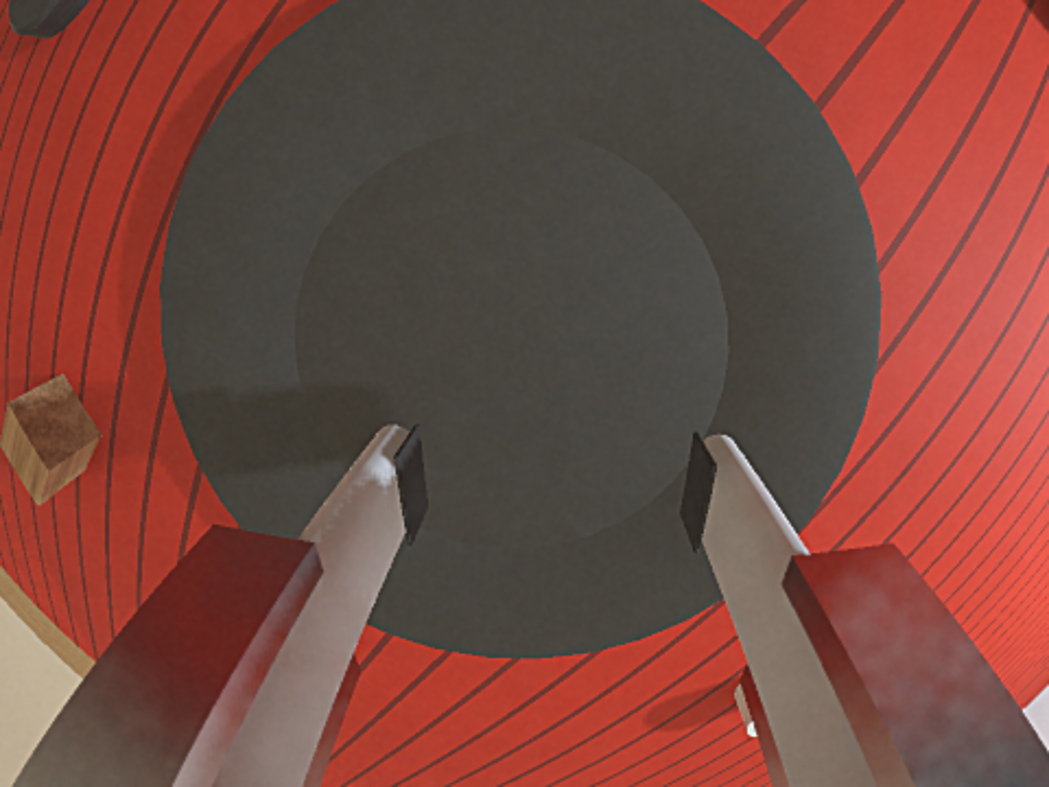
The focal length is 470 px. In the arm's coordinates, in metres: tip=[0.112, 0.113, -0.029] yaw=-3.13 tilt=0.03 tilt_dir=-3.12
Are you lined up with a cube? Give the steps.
Cube: at (53, 438)
Where the gripper would land: (552, 409)
Offset right in the picture ≈ -0.229 m
Offset up in the picture ≈ -0.012 m
Picture right, in the arm's axes = (cos(yaw), sin(yaw)) = (cos(-3.13), sin(-3.13)) = (-1.000, -0.012)
Picture up, in the arm's axes = (-sin(yaw), cos(yaw)) = (0.012, -1.000)
Move = offset right × picture right + offset up × picture up = -0.229 × (-1.000, -0.012) + (-0.012) × (0.012, -1.000) = (0.229, 0.015) m
Goal = tip + move = (0.112, 0.113) + (0.229, 0.015) = (0.341, 0.128) m
Distance to move = √(0.229² + 0.015²) = 0.229 m
Lined up (within 0.02 m)? 0.229 ≥ 0.02, so no
